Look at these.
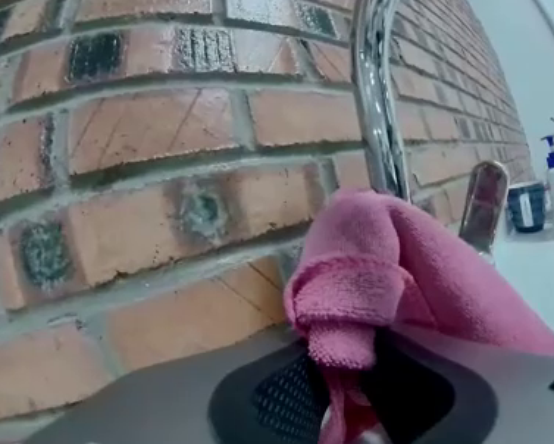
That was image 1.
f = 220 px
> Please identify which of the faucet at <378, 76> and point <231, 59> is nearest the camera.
the faucet at <378, 76>
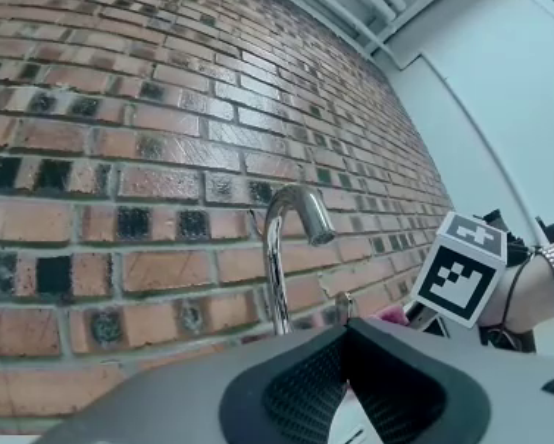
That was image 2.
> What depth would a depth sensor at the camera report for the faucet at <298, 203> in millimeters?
183 millimeters
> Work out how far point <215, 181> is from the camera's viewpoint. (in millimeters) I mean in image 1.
146 millimeters
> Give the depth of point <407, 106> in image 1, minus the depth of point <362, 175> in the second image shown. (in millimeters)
-382 millimeters
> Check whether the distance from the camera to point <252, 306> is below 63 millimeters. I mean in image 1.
nope
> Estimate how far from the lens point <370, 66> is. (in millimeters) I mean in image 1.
95 millimeters
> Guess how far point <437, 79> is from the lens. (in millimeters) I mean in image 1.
275 millimeters
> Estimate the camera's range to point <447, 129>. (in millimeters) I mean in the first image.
266 millimeters
